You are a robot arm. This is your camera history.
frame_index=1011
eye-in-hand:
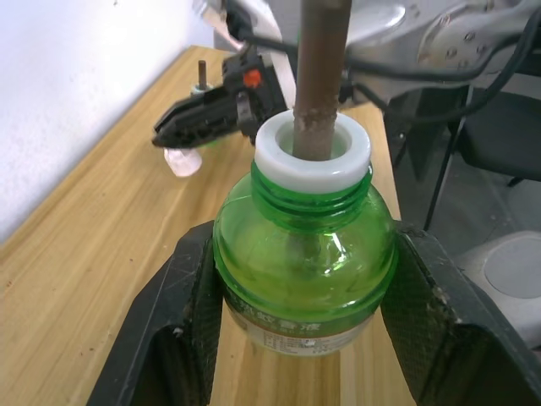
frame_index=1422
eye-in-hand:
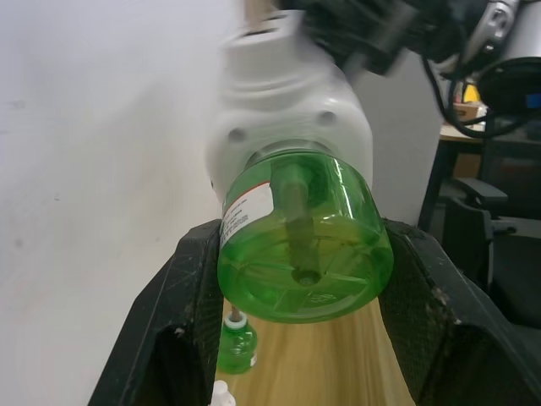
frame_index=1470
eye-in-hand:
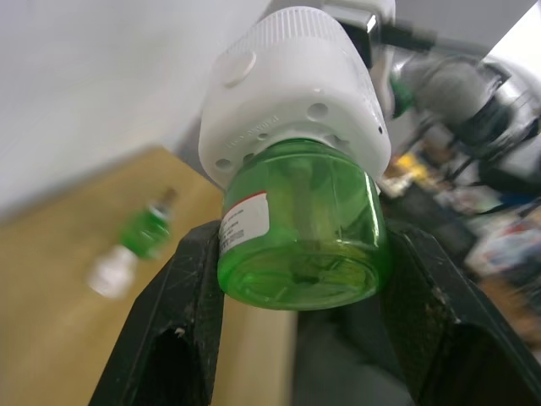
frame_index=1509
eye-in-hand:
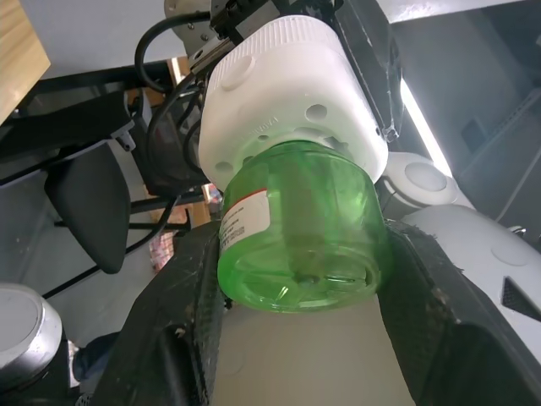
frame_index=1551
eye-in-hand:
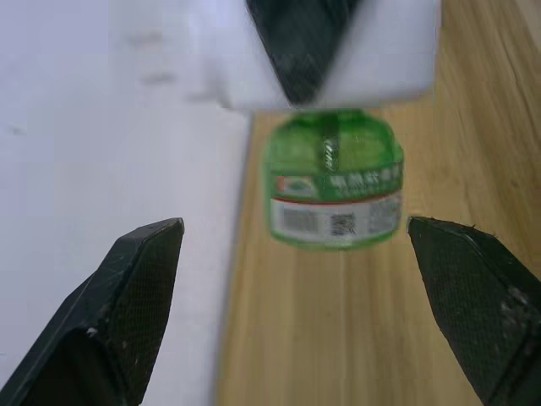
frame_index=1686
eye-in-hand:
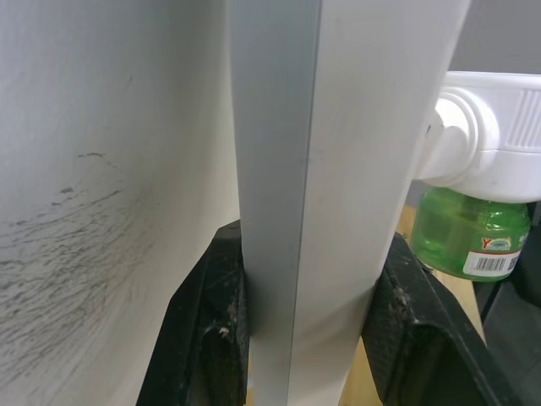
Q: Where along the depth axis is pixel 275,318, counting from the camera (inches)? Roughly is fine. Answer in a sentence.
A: Pixel 275,318 has a depth from the camera of 3 in.
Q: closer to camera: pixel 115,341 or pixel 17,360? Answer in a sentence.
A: Of pixel 115,341 and pixel 17,360, the lower depth value goes to pixel 17,360.
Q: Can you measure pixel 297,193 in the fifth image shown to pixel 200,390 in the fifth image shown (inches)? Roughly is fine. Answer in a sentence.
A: Taking depth into account, pixel 297,193 in the fifth image shown and pixel 200,390 in the fifth image shown are 8 in apart.
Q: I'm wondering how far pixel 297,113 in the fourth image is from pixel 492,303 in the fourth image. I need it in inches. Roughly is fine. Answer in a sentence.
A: As the crow flies, pixel 492,303 in the fourth image to pixel 297,113 in the fourth image is 2 in.
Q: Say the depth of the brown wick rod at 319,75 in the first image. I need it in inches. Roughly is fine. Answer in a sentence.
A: Seen from the camera, the brown wick rod at 319,75 in the first image lies at a depth of 2 in.
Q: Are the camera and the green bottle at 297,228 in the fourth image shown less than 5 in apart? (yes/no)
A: yes
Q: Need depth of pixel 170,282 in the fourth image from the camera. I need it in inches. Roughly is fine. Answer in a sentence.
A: Relative to the camera, pixel 170,282 in the fourth image sits at a depth of 3 in.
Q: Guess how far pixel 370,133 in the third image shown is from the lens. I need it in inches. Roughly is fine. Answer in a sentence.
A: In camera coordinates, pixel 370,133 in the third image shown has a depth of 4 in.
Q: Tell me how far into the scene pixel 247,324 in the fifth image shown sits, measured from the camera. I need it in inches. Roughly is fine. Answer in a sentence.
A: Pixel 247,324 in the fifth image shown sits 10 in from the camera.
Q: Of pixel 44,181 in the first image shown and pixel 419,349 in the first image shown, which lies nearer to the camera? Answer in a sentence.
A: Of pixel 44,181 in the first image shown and pixel 419,349 in the first image shown, the camera is closer to pixel 419,349 in the first image shown.
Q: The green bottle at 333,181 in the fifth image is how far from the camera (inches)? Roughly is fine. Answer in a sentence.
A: The photo places the green bottle at 333,181 in the fifth image at a depth of 4 in.
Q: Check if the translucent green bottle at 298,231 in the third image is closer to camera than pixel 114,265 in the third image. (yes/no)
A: yes
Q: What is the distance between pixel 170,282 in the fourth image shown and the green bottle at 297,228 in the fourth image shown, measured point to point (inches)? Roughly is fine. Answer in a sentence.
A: The segment joining pixel 170,282 in the fourth image shown and the green bottle at 297,228 in the fourth image shown has a length of 1 in.
